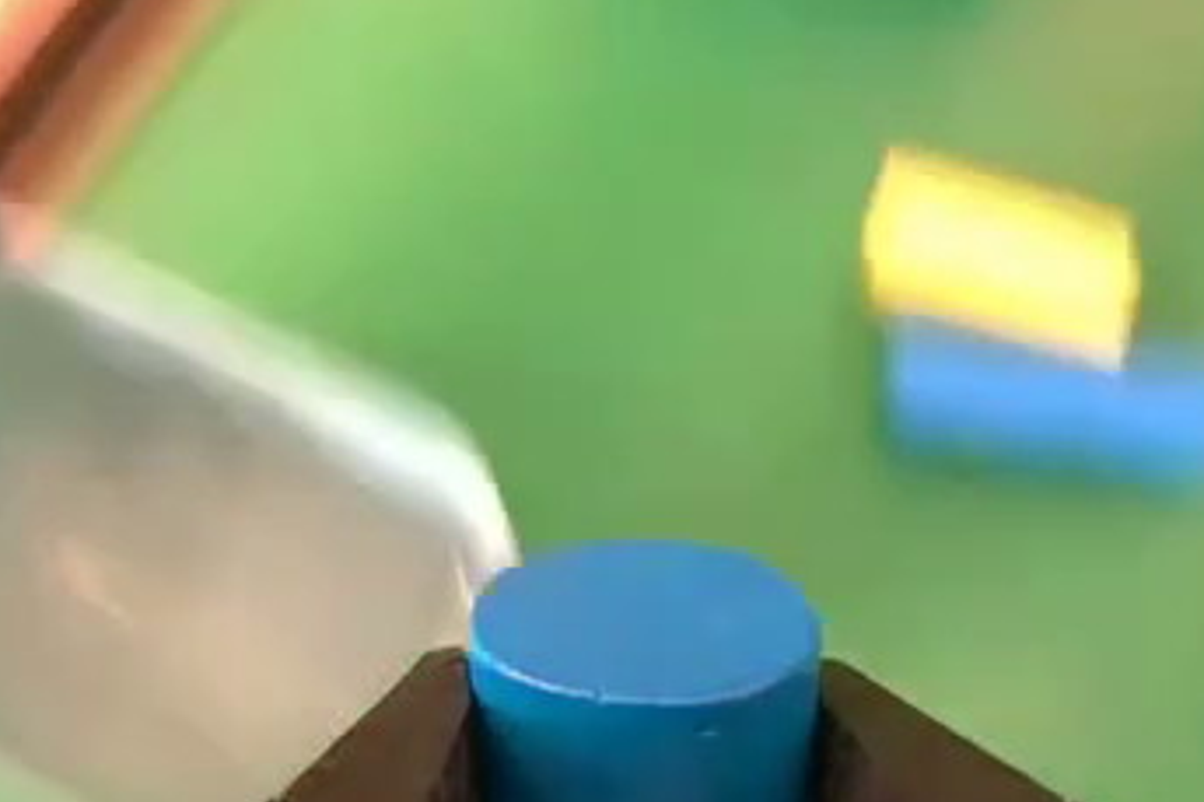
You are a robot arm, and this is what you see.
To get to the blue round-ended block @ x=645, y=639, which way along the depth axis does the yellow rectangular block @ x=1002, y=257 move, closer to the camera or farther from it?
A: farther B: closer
B
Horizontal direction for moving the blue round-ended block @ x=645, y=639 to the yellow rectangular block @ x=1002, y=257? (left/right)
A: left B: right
B
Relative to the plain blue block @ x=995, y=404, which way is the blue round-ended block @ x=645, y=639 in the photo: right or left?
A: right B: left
B
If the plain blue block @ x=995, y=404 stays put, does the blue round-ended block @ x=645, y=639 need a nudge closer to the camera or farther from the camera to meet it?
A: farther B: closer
A
